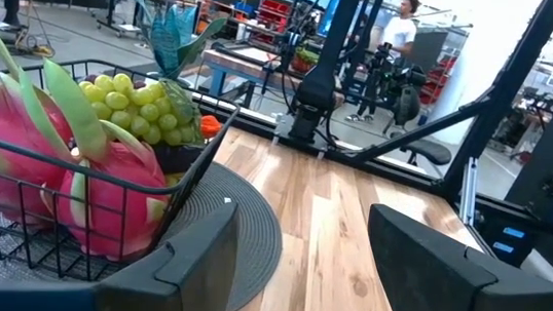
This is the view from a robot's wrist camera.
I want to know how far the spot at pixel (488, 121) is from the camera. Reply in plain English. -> The range from the camera to the spot at pixel (488, 121) is 0.673 m.
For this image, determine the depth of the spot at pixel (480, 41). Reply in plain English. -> Measured from the camera, the spot at pixel (480, 41) is 4.167 m away.
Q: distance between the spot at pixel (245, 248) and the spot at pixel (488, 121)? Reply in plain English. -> The estimated distance from the spot at pixel (488, 121) to the spot at pixel (245, 248) is 0.580 m.
